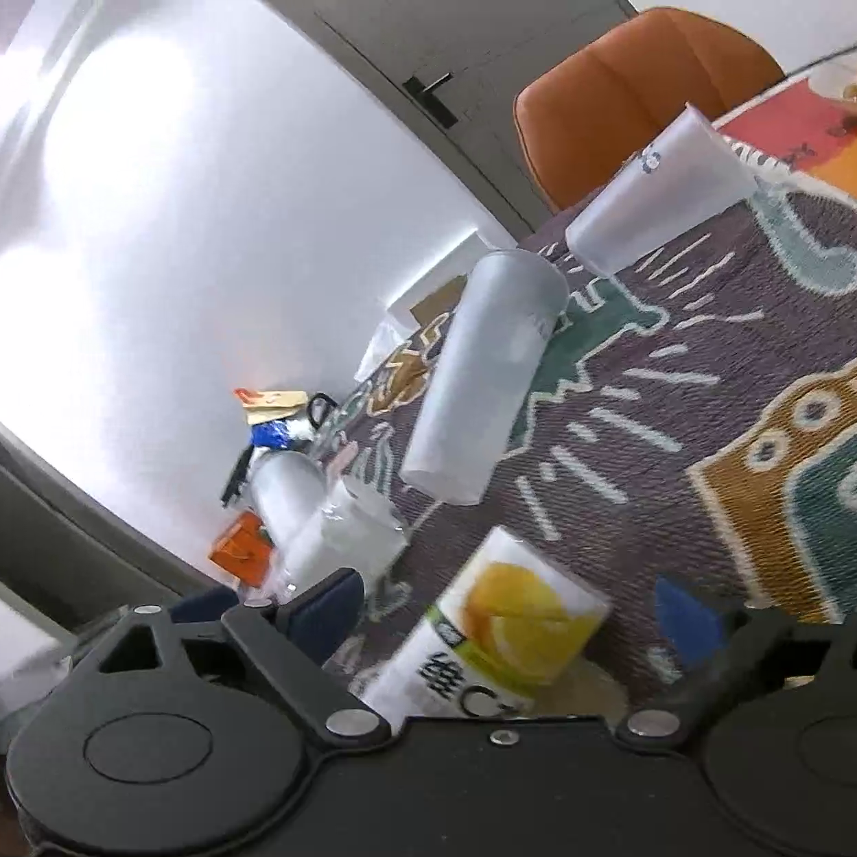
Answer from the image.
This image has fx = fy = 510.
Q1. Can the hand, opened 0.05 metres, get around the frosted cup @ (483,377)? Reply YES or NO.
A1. NO

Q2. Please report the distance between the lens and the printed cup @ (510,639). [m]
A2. 0.177 metres

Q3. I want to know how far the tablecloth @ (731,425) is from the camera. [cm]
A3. 22.3 centimetres

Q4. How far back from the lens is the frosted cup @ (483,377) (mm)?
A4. 328 millimetres

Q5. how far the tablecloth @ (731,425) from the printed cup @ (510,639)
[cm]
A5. 13.9 centimetres

